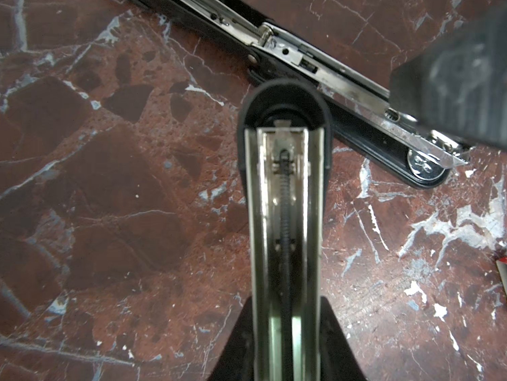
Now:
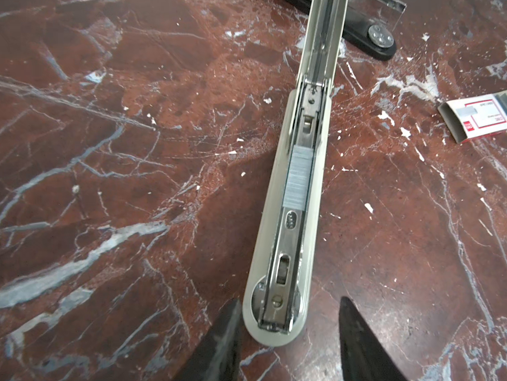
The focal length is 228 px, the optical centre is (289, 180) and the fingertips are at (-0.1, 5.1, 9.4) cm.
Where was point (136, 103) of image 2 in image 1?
[109, 333]
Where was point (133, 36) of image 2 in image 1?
[87, 232]
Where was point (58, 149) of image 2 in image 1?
out of view
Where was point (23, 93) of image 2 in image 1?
out of view
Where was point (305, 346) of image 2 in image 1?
out of view
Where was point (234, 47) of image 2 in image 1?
[213, 218]
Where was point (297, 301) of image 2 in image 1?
out of view
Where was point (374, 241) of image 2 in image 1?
out of view
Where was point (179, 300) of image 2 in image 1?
out of view
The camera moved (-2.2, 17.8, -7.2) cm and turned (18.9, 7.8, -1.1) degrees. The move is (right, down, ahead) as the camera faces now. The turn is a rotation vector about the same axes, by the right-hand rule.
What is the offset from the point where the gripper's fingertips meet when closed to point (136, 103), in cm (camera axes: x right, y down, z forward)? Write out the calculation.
Match in image 1: (109, 333)
Lens distortion: small
Corrected for the turn = (109, 333) rotated by (-18.9, -7.8, 1.1) degrees = (-50, 522)
Shift in y = 522 − 103 = 419 px
Pixels from centre = 522 − 180 = 342 px
Depth = (focal length × move down − pixels from centre × move ahead) / shift = (228 × 17.8 − 342 × (-7.2)) / 419 = (4058.4 − (-2462.4)) / 419 = 6520.8 / 419 = 15.6 cm
Right of the camera ≈ -10.5 cm
Down from the camera ≈ -5.0 cm
From the fingertips = (right, down, depth) − fingertips = (-10.5, -5.0, 15.6) − (-0.1, 5.1, 9.4) = (-10.4, -10.1, 6.2) cm
Between the fingers? no
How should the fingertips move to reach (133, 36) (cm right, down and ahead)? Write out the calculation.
Match in image 1: (87, 232)
Lens distortion: small
Corrected for the turn = (87, 232) rotated by (-18.9, -7.8, 1.1) degrees = (-20, 333)
Shift in y = 333 − 36 = 297 px
Pixels from centre = 333 − 180 = 153 px
Depth = (focal length × move down − pixels from centre × move ahead) / shift = (228 × 17.8 − 153 × (-7.2)) / 297 = (4058.4 − (-1101.6)) / 297 = 5160 / 297 = 17.4 cm
Right of the camera ≈ -11.9 cm
Down from the camera ≈ -10.3 cm
From the fingertips = (right, down, depth) − fingertips = (-11.9, -10.3, 17.4) − (-0.1, 5.1, 9.4) = (-11.8, -15.4, 8.0) cm
Between the fingers? no
